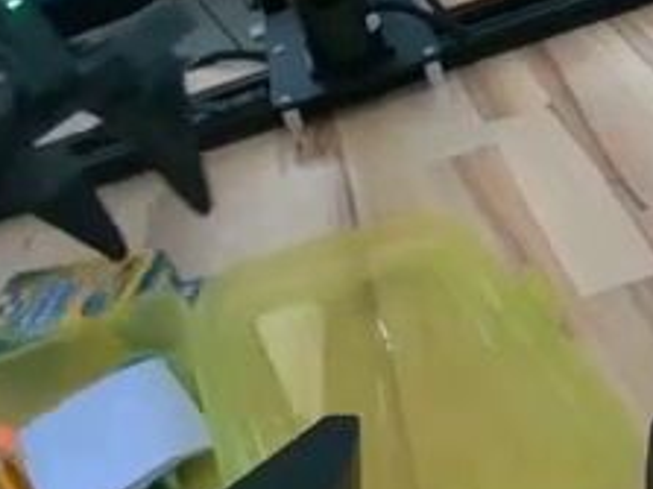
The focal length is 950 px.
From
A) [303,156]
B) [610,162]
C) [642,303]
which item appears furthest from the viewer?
[303,156]

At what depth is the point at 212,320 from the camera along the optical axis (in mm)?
517

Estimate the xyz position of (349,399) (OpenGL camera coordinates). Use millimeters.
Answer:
(11, -70, -428)

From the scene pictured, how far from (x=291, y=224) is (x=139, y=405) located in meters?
0.175

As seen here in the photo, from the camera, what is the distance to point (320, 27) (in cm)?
69.3

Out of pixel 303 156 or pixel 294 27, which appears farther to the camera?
pixel 294 27

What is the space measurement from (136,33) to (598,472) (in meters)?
0.283

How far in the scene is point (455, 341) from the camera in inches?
17.22

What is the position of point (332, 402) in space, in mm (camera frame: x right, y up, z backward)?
(4, -72, -430)

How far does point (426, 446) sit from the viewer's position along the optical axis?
15.25 inches

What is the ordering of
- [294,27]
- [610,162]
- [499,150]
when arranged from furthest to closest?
1. [294,27]
2. [499,150]
3. [610,162]

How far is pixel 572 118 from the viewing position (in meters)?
0.582

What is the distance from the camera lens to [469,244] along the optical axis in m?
0.501

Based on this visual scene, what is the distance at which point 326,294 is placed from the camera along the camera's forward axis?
1.654 ft

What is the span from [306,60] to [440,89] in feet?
0.369

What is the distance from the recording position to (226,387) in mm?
464

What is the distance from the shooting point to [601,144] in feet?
1.783

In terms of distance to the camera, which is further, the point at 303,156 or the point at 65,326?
the point at 303,156

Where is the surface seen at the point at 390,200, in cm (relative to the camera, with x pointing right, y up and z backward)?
(4.0, 2.6, -56.9)

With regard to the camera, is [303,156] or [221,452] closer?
[221,452]

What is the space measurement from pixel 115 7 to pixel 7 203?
0.598 meters

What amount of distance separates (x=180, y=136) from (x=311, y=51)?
0.242m

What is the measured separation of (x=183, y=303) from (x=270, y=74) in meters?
0.250
